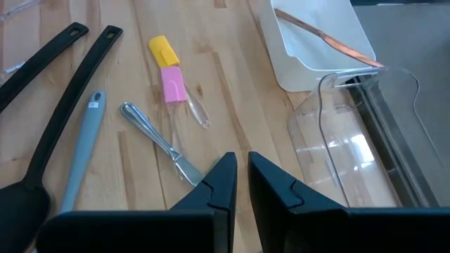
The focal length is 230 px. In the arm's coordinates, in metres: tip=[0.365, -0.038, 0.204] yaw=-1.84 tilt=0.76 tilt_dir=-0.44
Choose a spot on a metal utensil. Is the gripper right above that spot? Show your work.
Metal utensil: pixel (130, 111)
Going straight down, the gripper lands at: (206, 198)
Offset right in the picture ≈ -0.111 m
Offset up in the picture ≈ 0.114 m
Picture right, in the arm's axes = (cos(yaw), sin(yaw)) = (cos(-1.84), sin(-1.84)) = (-0.266, -0.964)
Picture up, in the arm's axes = (-sin(yaw), cos(yaw)) = (0.964, -0.266)
Move = offset right · picture right + offset up · picture up = -0.111 · (-0.266, -0.964) + 0.114 · (0.964, -0.266) = (0.139, 0.077) m
New position = tip + move = (0.365, -0.038) + (0.139, 0.077) = (0.504, 0.039) m
Length of the move = √(0.139² + 0.077²) = 0.159 m
Lined up (within 0.02 m)? 0.159 ≥ 0.02, so no
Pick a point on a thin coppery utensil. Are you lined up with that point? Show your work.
Thin coppery utensil: pixel (332, 41)
Going straight down, the gripper lands at: (206, 198)
Offset right in the picture ≈ 0.197 m
Offset up in the picture ≈ 0.247 m
Picture right, in the arm's axes = (cos(yaw), sin(yaw)) = (cos(-1.84), sin(-1.84)) = (-0.266, -0.964)
Picture up, in the arm's axes = (-sin(yaw), cos(yaw)) = (0.964, -0.266)
Move = offset right · picture right + offset up · picture up = 0.197 · (-0.266, -0.964) + 0.247 · (0.964, -0.266) = (0.186, -0.256) m
New position = tip + move = (0.365, -0.038) + (0.186, -0.256) = (0.551, -0.294) m
Length of the move = √(0.186² + (-0.256)²) = 0.316 m
Lined up (within 0.02 m)? 0.316 ≥ 0.02, so no
